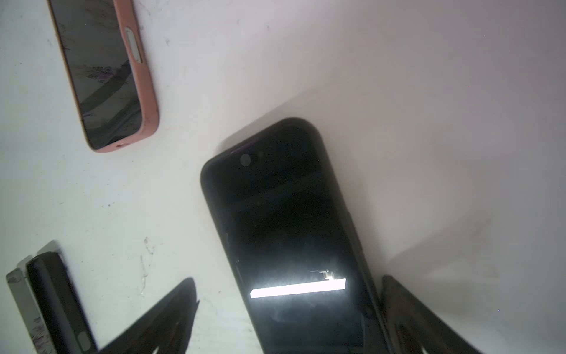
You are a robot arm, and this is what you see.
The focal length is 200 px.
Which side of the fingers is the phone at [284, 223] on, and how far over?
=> left: 0.1 centimetres
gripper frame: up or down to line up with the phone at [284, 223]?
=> up
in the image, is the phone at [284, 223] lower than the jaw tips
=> no
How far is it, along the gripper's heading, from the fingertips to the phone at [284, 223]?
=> 1.8 centimetres
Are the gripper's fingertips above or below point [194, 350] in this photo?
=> above
